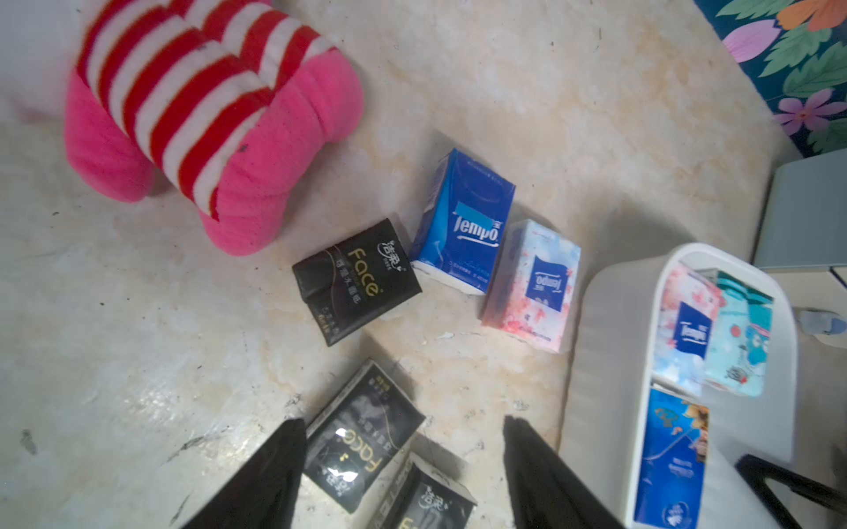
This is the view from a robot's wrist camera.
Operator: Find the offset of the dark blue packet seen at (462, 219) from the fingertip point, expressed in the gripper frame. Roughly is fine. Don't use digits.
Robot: right thirty-two millimetres, up twenty-nine millimetres, forward one hundred thirteen millimetres
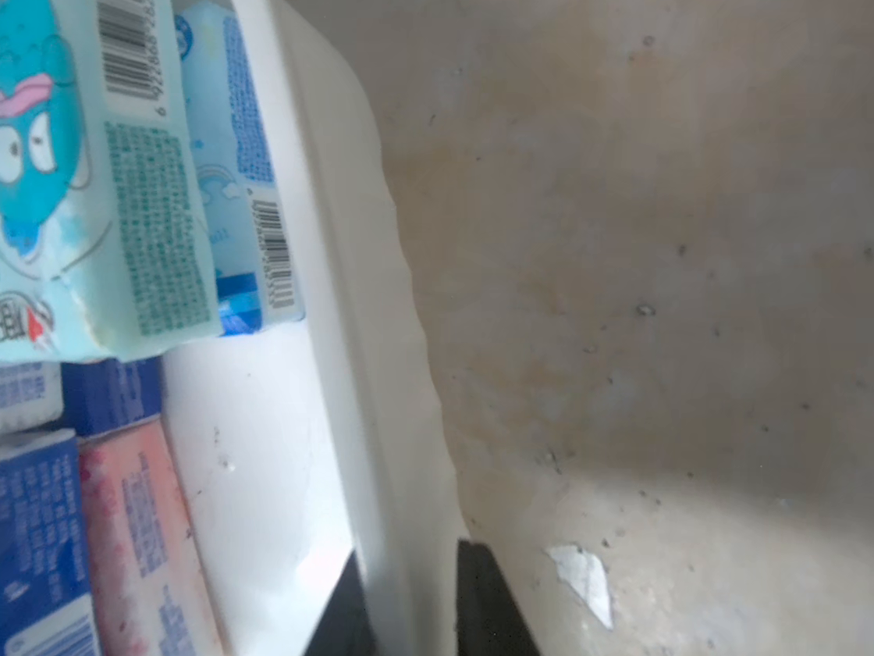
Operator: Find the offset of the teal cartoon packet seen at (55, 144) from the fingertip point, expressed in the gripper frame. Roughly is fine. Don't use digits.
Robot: left fifty-nine millimetres, up sixty-seven millimetres, forward twenty-five millimetres
